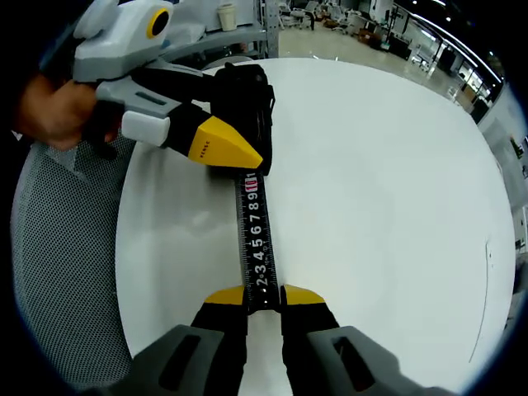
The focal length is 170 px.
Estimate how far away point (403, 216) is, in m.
0.14
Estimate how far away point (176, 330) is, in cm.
5.1
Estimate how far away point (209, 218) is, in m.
0.15
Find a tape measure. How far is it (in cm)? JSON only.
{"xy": [257, 259], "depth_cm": 11.7}
